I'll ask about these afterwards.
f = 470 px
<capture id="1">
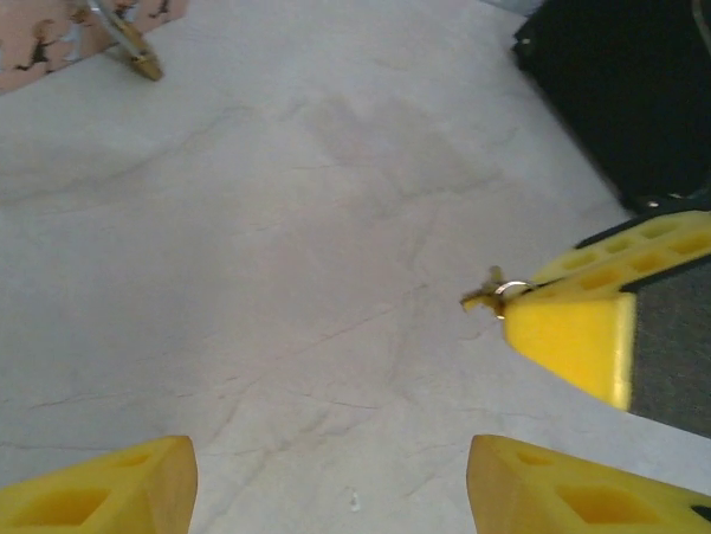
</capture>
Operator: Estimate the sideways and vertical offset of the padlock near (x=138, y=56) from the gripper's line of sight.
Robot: 4.6 in left; 3.0 in up.
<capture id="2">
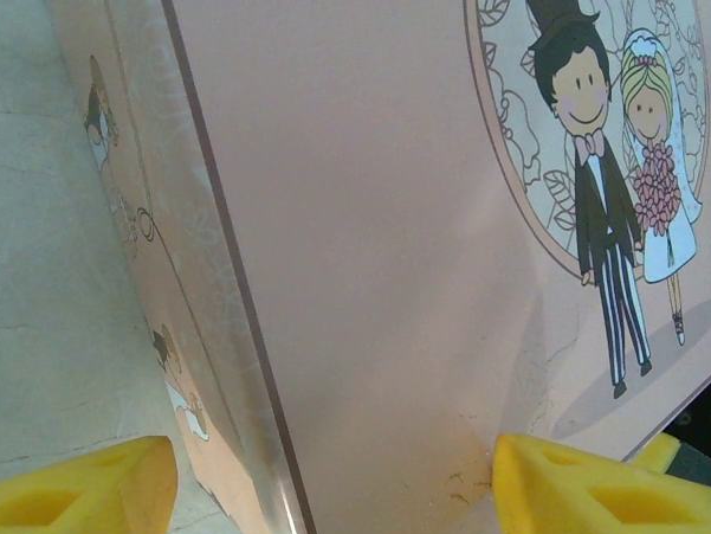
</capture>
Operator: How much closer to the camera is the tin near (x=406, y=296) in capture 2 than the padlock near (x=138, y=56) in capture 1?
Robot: 7.9 in.
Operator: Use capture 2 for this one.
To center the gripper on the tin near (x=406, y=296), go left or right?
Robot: Right.
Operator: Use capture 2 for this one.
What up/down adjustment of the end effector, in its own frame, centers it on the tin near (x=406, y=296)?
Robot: 1.4 in up.
